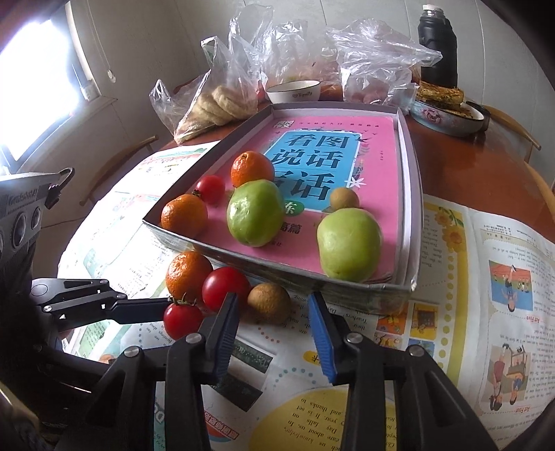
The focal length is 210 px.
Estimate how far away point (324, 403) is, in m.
0.094
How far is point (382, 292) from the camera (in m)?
0.092
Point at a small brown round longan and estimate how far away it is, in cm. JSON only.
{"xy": [269, 303], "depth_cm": 12.0}
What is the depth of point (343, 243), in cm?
10.4
